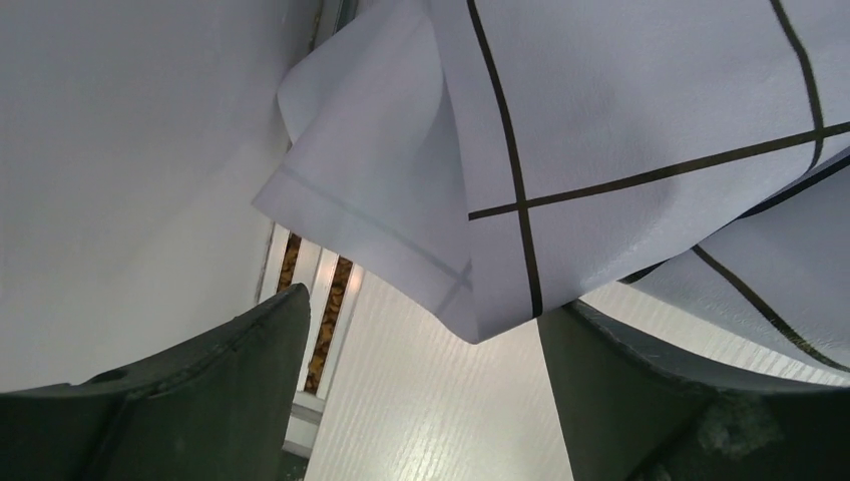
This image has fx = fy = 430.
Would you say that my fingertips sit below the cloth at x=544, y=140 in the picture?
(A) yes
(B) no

(A)

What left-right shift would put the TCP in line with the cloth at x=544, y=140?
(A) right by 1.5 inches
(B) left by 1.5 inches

(A)

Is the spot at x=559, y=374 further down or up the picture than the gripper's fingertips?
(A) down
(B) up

(A)

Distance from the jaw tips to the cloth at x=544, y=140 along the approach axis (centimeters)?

2.6 centimeters.

